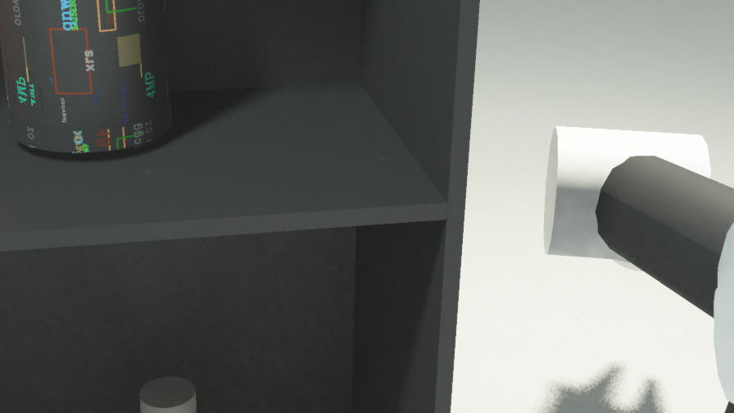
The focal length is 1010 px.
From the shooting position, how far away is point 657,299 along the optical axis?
3.235 feet

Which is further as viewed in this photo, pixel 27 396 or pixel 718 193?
pixel 27 396

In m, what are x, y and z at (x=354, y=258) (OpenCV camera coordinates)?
(-0.008, 0.034, 0.652)

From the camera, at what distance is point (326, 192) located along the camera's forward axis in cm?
45.1

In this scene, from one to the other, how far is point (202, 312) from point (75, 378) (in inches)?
3.57

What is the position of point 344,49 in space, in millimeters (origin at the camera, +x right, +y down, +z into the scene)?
(-13, -92, 594)

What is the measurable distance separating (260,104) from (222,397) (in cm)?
21.8

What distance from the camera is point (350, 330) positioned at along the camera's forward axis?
0.673 metres

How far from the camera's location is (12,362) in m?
0.628

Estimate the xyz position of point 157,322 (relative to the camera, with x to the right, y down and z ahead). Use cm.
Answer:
(-13.3, 7.3, 63.9)

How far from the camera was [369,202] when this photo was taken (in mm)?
441

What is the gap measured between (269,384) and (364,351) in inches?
2.98

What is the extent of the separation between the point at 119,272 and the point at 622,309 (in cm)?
53.0

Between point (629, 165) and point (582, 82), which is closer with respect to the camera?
point (629, 165)

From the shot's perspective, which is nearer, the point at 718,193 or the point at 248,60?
the point at 718,193

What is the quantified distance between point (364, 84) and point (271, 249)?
12.3 centimetres

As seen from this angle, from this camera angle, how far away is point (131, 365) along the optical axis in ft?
2.122

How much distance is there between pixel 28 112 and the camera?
0.468 m

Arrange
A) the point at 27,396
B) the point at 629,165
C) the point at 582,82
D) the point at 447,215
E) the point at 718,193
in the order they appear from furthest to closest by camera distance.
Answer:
1. the point at 582,82
2. the point at 27,396
3. the point at 629,165
4. the point at 718,193
5. the point at 447,215

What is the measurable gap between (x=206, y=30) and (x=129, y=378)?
0.765 feet

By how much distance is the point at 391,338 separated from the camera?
1.855 ft

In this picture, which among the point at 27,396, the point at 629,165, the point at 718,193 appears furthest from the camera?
the point at 27,396

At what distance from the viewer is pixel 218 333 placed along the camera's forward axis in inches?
25.66
